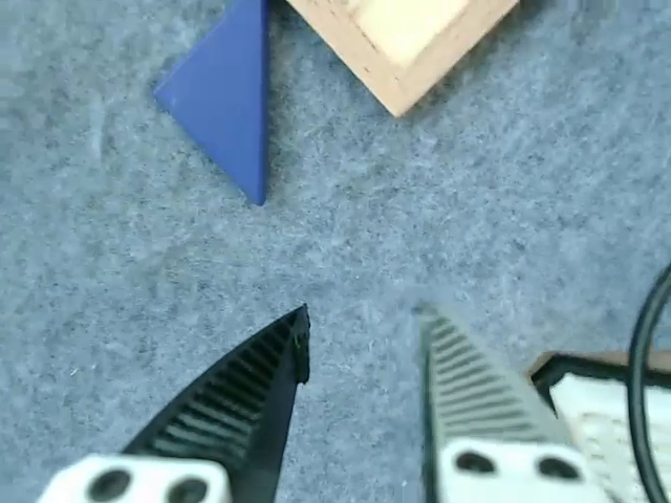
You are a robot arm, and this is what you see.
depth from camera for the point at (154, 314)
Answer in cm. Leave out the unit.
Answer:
18.2
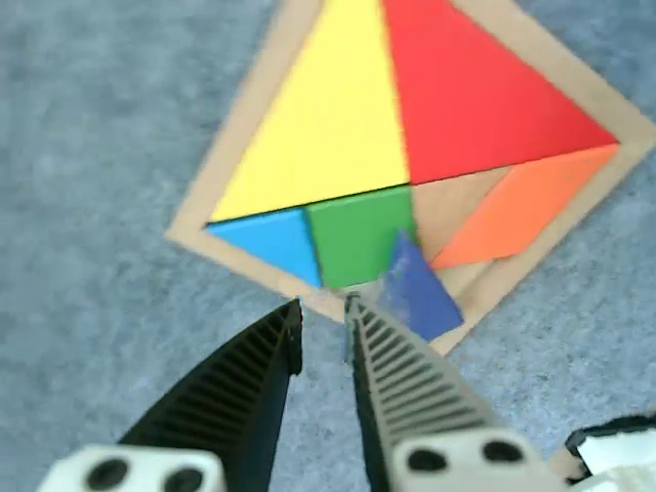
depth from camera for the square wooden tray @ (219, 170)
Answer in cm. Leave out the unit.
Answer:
15.0
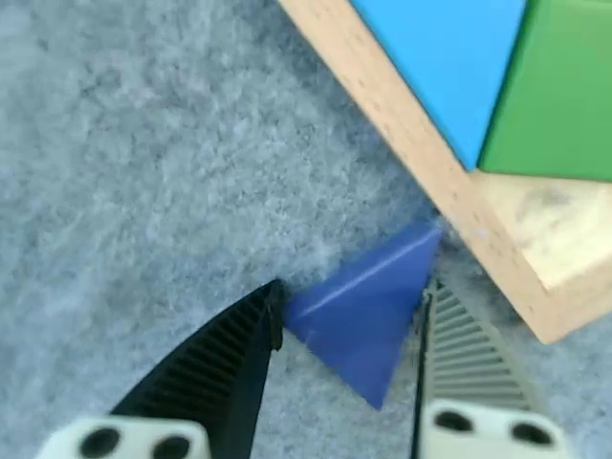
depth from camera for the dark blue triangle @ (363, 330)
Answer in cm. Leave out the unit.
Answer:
11.7
